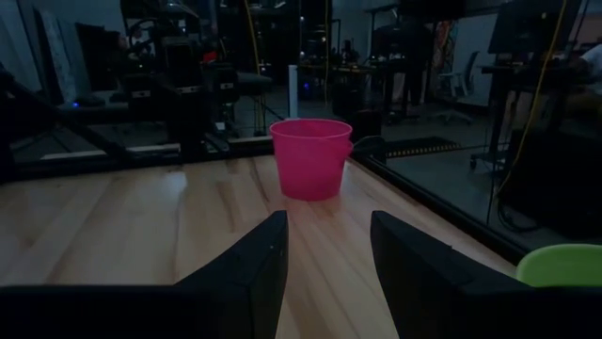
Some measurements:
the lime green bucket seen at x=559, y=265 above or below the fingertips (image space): Below.
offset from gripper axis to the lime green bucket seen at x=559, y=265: Right by 6.3 in; down by 2.9 in.
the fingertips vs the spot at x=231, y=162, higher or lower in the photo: Lower.
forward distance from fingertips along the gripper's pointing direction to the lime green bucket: 2.8 in.
